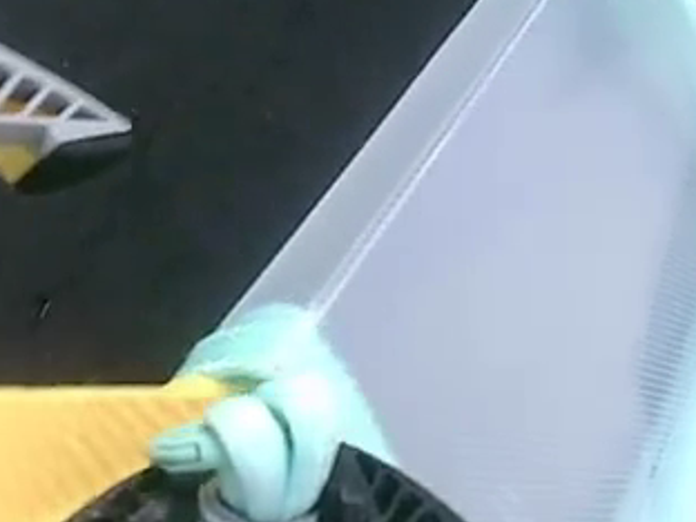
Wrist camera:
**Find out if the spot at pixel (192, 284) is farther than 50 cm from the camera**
no

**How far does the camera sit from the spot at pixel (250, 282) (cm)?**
about 28.0 cm

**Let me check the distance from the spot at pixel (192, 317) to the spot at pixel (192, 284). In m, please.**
about 0.009 m

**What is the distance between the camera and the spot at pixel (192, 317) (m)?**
about 0.274 m

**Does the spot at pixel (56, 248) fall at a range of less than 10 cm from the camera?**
no

